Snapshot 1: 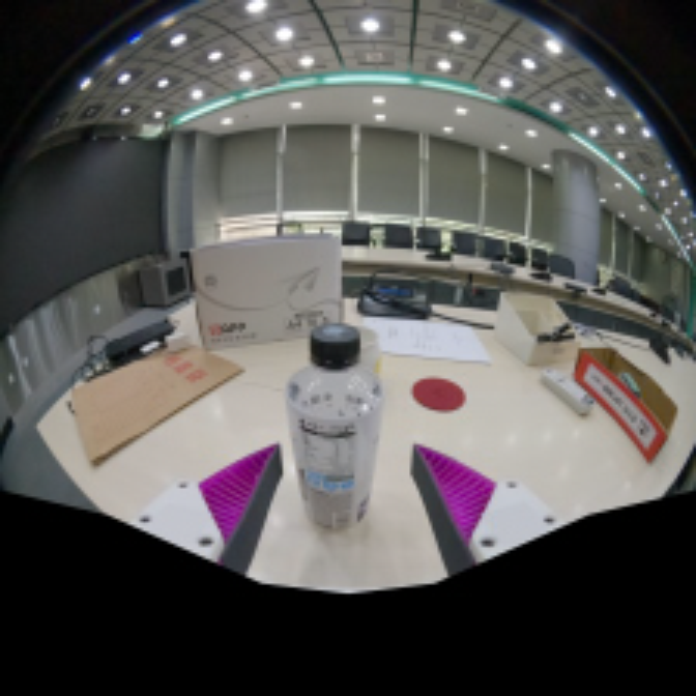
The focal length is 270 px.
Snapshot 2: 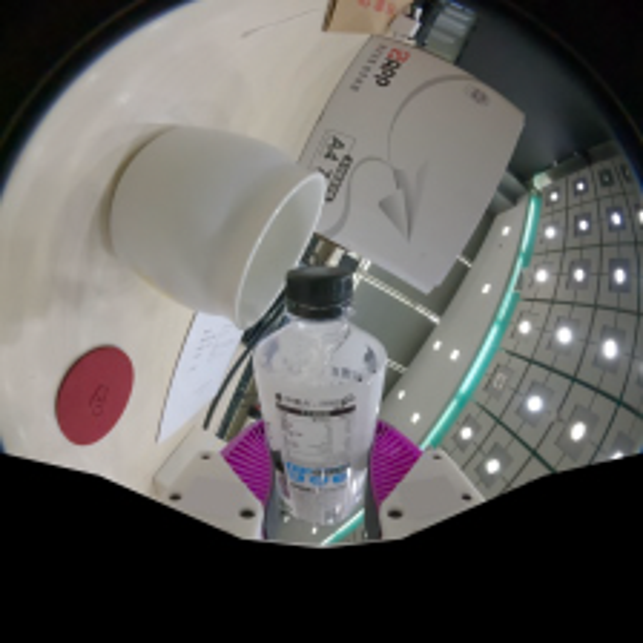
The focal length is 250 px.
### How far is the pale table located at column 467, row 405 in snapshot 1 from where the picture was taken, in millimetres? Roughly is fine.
396 mm

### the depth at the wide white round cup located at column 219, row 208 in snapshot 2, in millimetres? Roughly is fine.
70 mm

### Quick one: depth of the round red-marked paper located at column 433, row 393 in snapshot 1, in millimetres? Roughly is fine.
425 mm

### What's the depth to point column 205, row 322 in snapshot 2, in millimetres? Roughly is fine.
264 mm

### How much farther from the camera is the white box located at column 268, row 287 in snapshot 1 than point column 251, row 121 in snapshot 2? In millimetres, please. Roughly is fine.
389 mm

